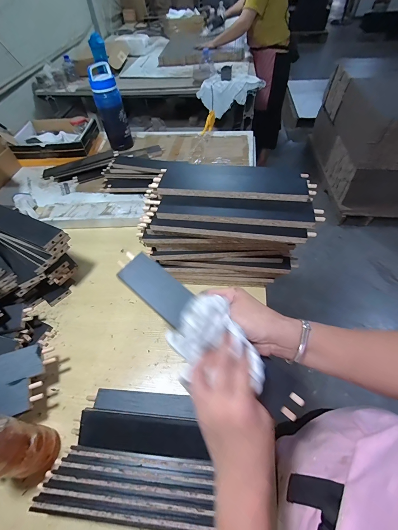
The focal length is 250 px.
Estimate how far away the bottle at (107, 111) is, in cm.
100.1
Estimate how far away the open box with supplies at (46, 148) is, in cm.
106.8
